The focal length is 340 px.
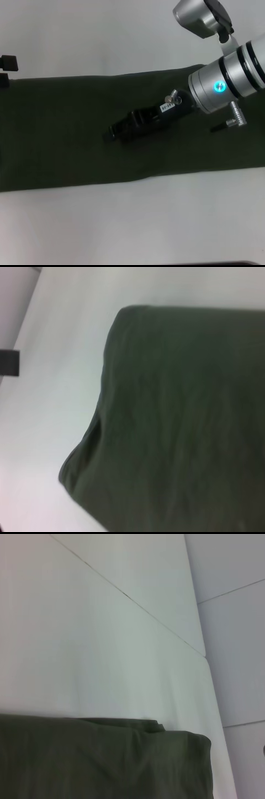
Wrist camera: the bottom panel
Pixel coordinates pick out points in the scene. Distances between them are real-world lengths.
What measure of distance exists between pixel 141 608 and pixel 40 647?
1.034ft

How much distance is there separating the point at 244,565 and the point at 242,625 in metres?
0.179

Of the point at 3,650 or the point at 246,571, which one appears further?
the point at 246,571

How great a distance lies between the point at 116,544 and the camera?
0.598 m

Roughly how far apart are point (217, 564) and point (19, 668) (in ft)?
2.853

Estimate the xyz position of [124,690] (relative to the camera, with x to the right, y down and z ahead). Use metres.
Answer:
(-0.011, 0.034, 0.479)

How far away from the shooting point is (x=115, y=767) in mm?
408

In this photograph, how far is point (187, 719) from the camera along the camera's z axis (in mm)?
691

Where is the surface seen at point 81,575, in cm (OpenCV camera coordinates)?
(-7.0, -12.5, 45.8)

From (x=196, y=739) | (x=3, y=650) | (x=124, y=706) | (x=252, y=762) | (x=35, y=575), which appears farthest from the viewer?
(x=252, y=762)

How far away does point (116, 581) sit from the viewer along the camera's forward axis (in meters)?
0.557

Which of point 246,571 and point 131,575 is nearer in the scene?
point 131,575

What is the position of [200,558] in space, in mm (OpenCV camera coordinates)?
(212, -339, 1068)

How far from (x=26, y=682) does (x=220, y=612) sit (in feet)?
2.630

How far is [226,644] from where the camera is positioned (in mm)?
982

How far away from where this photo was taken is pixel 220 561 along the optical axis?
103.4 cm

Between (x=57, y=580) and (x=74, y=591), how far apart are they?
0.033 meters

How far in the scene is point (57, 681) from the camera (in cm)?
35.2

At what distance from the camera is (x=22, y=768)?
25.7cm

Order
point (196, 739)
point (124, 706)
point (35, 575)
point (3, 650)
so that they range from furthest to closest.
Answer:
point (196, 739) → point (124, 706) → point (35, 575) → point (3, 650)

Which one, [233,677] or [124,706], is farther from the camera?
[233,677]

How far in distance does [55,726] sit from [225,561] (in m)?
0.880

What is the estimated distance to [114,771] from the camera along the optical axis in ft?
1.325
